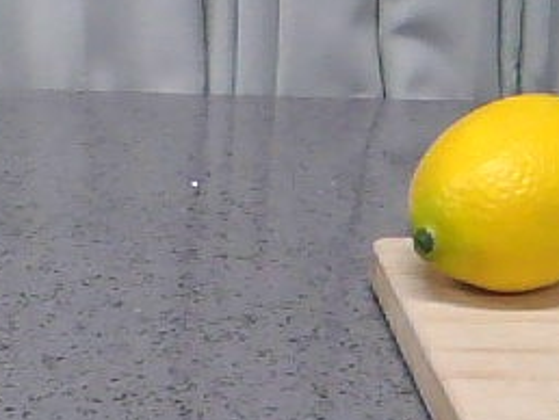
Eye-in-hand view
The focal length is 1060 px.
Q1. quick check: the surface at (549, 165) or the surface at (304, 250) closer to cam?
A1. The surface at (549, 165).

Q2. Tell me the distance from the viewpoint to the surface at (3, 100).
A2. 0.698 m.

Q3. I'd like the distance from the camera to the surface at (518, 297).
A3. 0.377 m.

Q4. depth from camera for the surface at (33, 245)
A4. 0.458 m.

Q5. Tell me the distance from the viewpoint to the surface at (159, 312).
A5. 0.398 m.

